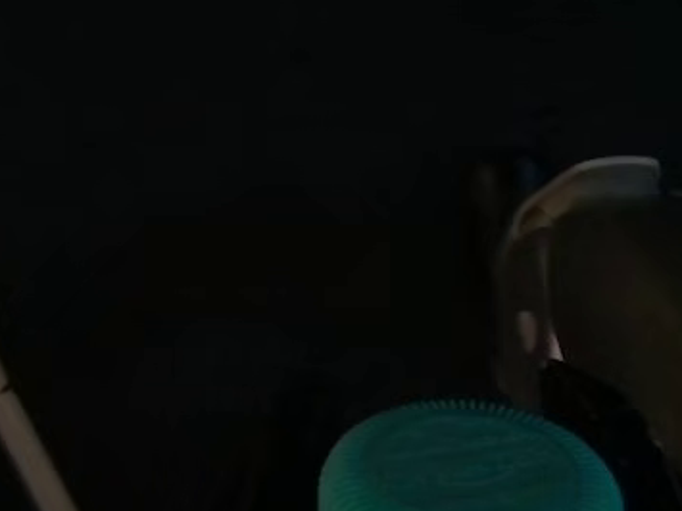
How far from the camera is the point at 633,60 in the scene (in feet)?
1.846

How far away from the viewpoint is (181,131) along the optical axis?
61.9cm

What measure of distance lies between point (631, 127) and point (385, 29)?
0.194 m

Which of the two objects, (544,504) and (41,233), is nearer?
(544,504)

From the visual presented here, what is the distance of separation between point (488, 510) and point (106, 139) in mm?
606

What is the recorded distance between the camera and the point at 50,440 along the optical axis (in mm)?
680

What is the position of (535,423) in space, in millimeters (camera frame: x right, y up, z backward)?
(19, -17, -76)

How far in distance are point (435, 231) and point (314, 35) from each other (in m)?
0.170

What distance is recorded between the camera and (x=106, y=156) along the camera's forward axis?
63.1 centimetres

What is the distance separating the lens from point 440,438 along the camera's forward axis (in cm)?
7.4

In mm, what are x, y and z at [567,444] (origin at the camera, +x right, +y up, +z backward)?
(21, -18, -72)

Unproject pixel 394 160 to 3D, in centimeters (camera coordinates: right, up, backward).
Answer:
(4.1, 7.1, -59.6)

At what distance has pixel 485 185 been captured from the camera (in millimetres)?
594

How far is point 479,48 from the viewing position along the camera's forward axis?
1.894 ft

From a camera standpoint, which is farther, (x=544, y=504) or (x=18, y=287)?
(x=18, y=287)

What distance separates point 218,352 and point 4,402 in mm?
198

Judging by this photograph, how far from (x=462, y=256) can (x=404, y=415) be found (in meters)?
0.537

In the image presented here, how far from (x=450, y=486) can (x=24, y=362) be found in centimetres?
66.6

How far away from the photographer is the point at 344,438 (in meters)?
0.076

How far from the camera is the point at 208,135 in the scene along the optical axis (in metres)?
0.616
